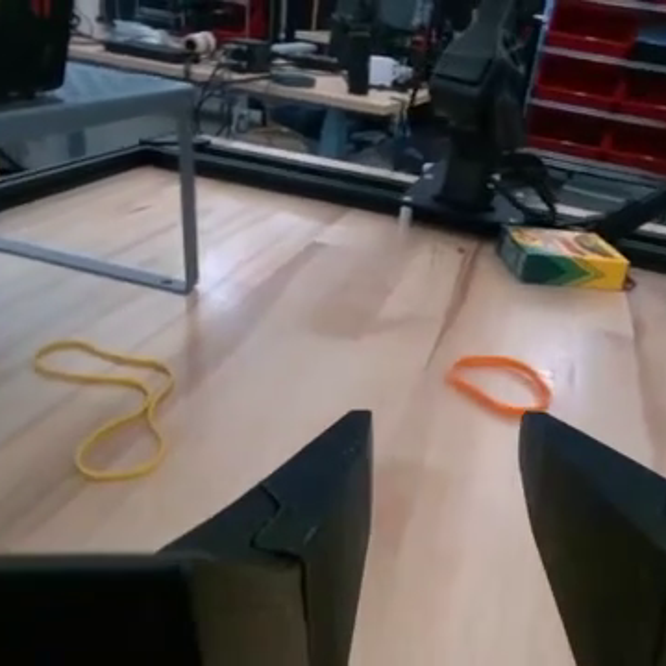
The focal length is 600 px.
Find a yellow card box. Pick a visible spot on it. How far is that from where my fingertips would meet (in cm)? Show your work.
Where the fingertips would meet: at (450, 443), depth ≈ 11.0 cm
Yellow card box: at (561, 258), depth ≈ 51.1 cm
Forward = object depth − fingertip depth = 51.1 − 11.0 = 40.1 cm
Right of the fingertips ≈ 13.2 cm
Down from the fingertips ≈ -8.8 cm
Total distance = √(forward² + right² + down²) = √(40.1² + 13.2² + (-8.8)²) = 43.1 cm
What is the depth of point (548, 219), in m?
0.61
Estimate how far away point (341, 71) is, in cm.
214.8
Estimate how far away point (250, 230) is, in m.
0.54
